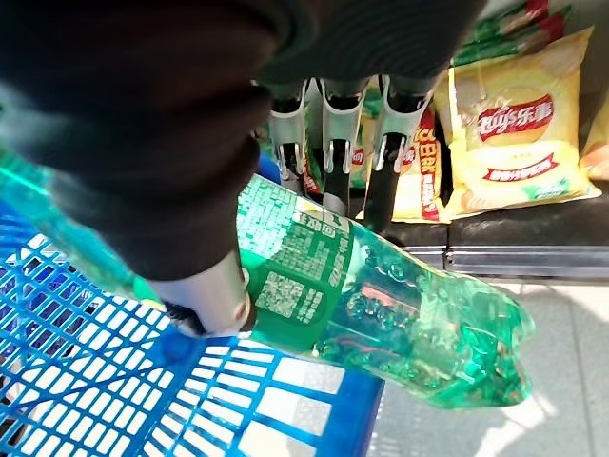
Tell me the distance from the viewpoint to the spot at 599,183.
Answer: The z-distance from the camera to the spot at 599,183 is 437mm.
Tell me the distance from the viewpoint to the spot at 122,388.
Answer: The z-distance from the camera to the spot at 122,388 is 297mm.
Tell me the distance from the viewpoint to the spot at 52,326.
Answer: The z-distance from the camera to the spot at 52,326 is 280mm.
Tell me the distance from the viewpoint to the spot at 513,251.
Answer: The z-distance from the camera to the spot at 513,251 is 465mm.
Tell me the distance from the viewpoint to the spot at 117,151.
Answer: The z-distance from the camera to the spot at 117,151 is 47mm.
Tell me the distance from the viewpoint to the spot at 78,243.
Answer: The z-distance from the camera to the spot at 78,243 is 120mm.
